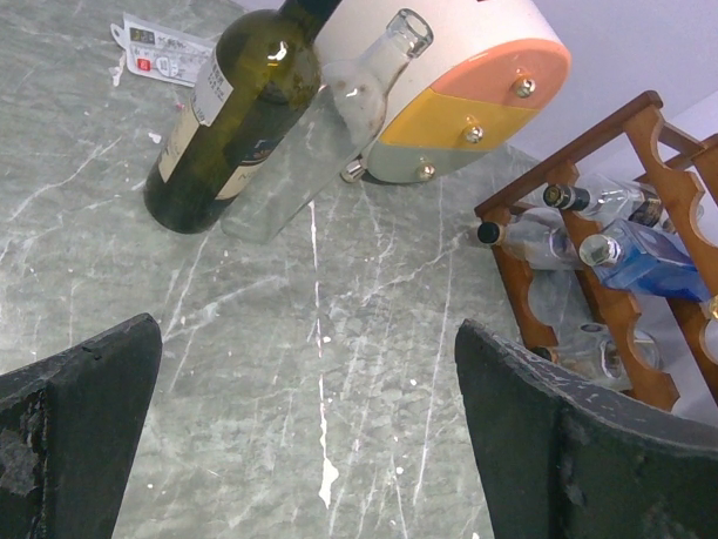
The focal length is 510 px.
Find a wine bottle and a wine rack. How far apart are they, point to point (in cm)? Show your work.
Wine bottle: pixel (534, 240), depth ≈ 70.1 cm
Wine rack: pixel (637, 122), depth ≈ 58.2 cm
Offset in the image plane ≈ 15.0 cm
Depth offset = 70.1 - 58.2 = 11.9 cm
Total distance = √(offset in the image plane² + depth offset²) = √(15.0² + 11.9²) = 19.1 cm
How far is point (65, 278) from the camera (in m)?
0.390
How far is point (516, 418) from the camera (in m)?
0.101
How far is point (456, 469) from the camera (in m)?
0.522
